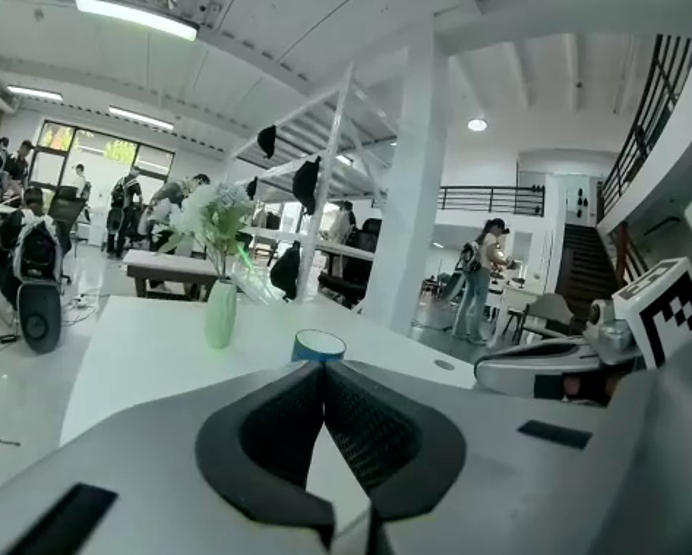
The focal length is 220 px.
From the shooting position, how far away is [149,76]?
1.913m

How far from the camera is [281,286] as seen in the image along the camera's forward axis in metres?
1.032

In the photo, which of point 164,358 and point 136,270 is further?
point 136,270

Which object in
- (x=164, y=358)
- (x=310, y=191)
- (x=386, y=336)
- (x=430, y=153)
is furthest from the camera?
(x=430, y=153)

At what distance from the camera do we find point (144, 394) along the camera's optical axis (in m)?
0.221

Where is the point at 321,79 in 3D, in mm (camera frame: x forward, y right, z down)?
(2236, -262, -2571)

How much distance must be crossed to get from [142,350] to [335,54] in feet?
9.916

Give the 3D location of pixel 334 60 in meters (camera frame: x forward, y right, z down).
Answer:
(1.878, -0.066, -2.490)

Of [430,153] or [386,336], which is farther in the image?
[430,153]

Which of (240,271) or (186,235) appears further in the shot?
(240,271)

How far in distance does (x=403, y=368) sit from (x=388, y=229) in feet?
3.125

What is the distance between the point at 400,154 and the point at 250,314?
4.295 feet

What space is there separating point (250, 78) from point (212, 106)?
143.7cm

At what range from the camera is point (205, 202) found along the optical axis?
0.972 feet

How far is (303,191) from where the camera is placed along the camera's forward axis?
1003 mm

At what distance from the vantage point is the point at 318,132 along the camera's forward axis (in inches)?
65.55

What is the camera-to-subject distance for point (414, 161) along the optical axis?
1.251 metres

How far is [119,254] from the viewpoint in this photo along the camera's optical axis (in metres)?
3.343

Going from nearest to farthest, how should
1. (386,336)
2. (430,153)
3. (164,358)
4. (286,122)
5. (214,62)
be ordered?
(164,358)
(386,336)
(430,153)
(286,122)
(214,62)

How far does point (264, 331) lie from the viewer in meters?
0.565

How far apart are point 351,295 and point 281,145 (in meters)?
1.700

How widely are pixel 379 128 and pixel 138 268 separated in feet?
6.476

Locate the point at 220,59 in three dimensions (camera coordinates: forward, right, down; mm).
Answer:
(1821, -1591, -2863)
